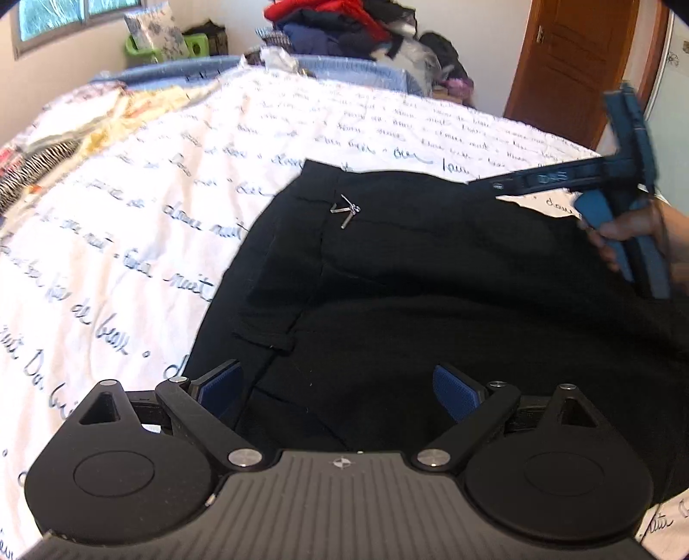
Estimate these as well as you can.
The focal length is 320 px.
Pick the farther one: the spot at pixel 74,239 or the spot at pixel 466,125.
The spot at pixel 466,125.
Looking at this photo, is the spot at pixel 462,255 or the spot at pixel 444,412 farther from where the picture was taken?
The spot at pixel 462,255.
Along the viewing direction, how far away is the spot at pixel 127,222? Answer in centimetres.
26.6 centimetres.
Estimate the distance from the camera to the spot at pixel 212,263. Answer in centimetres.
25.0 centimetres.
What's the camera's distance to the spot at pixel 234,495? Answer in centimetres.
4.8 centimetres.
